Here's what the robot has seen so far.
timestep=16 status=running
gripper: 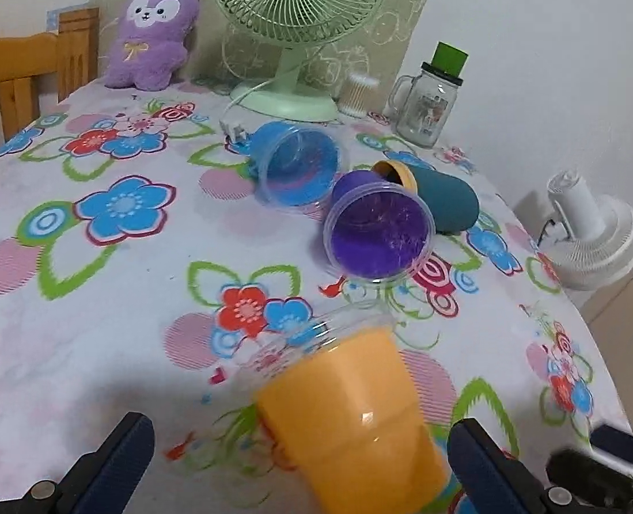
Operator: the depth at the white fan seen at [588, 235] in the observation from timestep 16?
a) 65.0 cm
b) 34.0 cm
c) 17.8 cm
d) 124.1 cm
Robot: a) 65.0 cm
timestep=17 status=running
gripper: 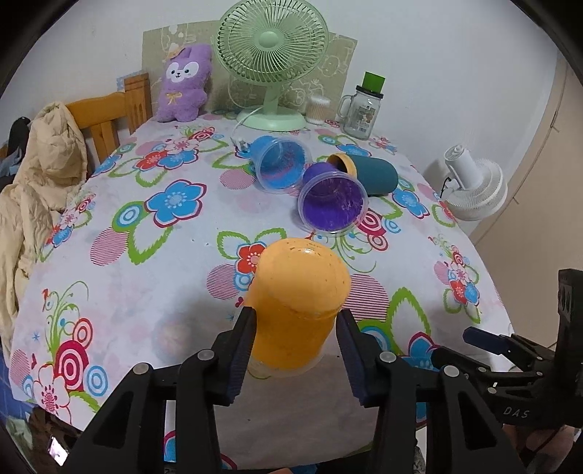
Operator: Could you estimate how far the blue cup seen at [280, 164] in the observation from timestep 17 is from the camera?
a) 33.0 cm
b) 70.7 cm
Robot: a) 33.0 cm
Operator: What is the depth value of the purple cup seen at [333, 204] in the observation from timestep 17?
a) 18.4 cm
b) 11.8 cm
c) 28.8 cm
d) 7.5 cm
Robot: c) 28.8 cm
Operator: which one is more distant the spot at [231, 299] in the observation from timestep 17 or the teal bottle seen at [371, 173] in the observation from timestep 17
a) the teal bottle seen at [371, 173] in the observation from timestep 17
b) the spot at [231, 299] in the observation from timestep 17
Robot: a) the teal bottle seen at [371, 173] in the observation from timestep 17
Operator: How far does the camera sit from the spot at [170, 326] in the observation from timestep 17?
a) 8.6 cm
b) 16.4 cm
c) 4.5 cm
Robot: b) 16.4 cm
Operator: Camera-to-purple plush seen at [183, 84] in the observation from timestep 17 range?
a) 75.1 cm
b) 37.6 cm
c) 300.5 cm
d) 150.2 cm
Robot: b) 37.6 cm
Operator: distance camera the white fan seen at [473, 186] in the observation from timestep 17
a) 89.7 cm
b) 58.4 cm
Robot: b) 58.4 cm
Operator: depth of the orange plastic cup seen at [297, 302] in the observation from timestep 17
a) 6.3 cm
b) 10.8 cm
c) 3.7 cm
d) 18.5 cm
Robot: b) 10.8 cm
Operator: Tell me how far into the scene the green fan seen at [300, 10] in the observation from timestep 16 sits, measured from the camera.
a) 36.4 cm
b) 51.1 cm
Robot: a) 36.4 cm
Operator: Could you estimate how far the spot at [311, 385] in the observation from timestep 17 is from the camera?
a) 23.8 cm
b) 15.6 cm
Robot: b) 15.6 cm
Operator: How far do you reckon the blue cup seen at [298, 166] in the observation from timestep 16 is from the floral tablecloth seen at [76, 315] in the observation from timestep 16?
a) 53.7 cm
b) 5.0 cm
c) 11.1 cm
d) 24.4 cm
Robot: d) 24.4 cm
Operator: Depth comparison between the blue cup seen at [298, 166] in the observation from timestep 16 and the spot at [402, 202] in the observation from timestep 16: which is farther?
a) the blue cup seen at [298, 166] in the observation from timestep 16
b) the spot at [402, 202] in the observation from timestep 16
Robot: a) the blue cup seen at [298, 166] in the observation from timestep 16
